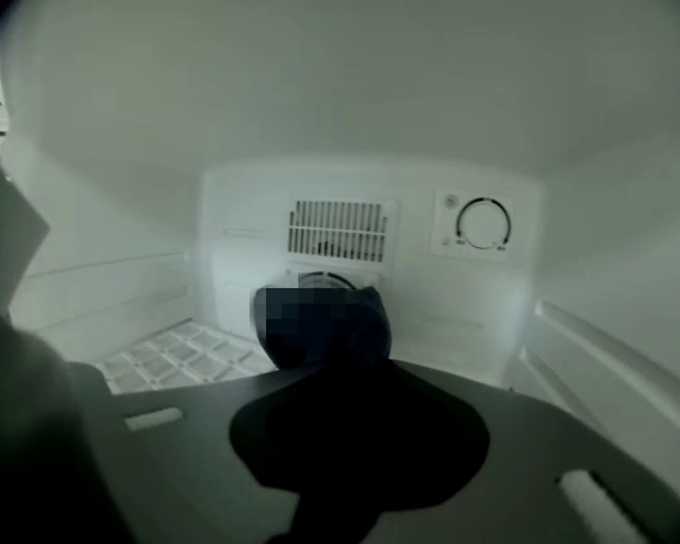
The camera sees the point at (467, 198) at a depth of 12 cm.
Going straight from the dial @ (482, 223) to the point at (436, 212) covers 4 cm.
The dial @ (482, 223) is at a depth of 12 cm.
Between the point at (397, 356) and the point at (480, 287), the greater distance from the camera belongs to the point at (397, 356).
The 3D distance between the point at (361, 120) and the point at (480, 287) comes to 16 cm.
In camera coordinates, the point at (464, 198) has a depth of 12 cm.
